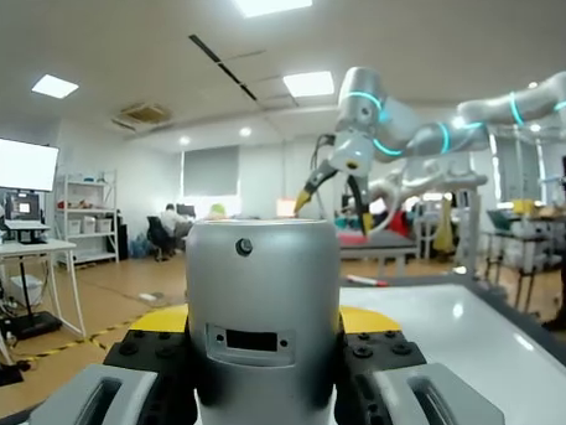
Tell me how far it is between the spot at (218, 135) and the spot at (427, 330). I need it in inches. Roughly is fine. 197 in
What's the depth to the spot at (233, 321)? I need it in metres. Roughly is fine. 0.07 m
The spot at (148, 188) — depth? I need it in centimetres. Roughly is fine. 509 cm
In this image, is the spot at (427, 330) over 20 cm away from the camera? yes
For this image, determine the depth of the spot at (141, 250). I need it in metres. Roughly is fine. 4.81 m
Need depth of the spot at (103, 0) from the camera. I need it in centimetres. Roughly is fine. 120 cm
